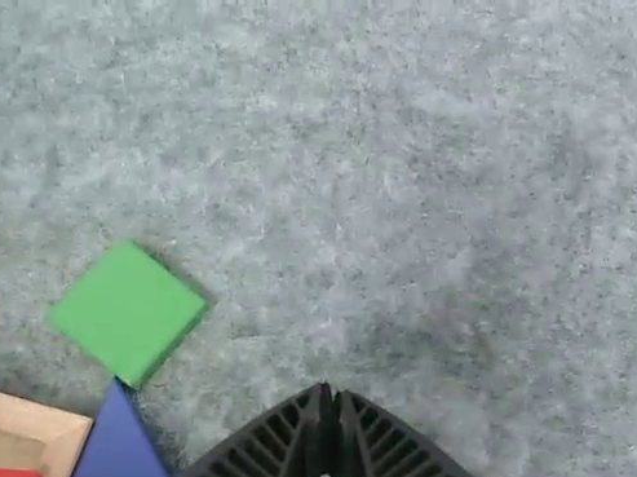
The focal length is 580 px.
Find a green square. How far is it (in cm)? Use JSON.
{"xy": [129, 310], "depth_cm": 19.0}
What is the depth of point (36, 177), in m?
0.203
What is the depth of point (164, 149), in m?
0.212
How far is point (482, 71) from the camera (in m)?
0.238
